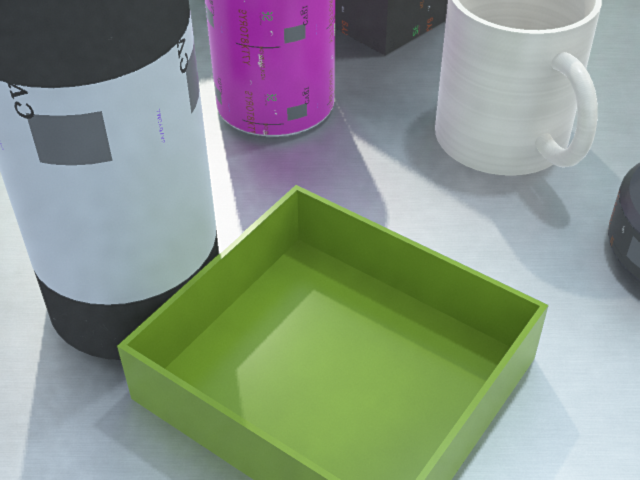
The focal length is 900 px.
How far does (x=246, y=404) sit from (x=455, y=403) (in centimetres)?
9.4

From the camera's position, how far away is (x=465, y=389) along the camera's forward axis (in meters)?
0.409

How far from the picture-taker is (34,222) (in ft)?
1.225

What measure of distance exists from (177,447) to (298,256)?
12.3 cm

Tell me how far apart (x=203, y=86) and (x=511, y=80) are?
0.681 ft

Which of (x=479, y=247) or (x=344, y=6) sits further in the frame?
(x=344, y=6)

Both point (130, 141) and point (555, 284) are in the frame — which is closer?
point (130, 141)

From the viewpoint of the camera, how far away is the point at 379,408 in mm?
402

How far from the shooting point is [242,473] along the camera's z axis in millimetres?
383

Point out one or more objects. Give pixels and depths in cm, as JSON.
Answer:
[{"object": "mug", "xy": [517, 84], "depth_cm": 47.5}]

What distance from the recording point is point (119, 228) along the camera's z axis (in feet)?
1.207

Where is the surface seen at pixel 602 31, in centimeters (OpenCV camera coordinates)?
(19.6, -14.5, 62.7)

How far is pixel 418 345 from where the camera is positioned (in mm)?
428

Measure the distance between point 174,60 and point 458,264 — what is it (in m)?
0.162

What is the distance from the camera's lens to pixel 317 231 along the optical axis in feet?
1.523

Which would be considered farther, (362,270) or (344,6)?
(344,6)

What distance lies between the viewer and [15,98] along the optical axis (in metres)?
0.323

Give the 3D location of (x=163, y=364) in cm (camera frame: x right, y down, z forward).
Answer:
(-7.2, 5.7, 41.6)
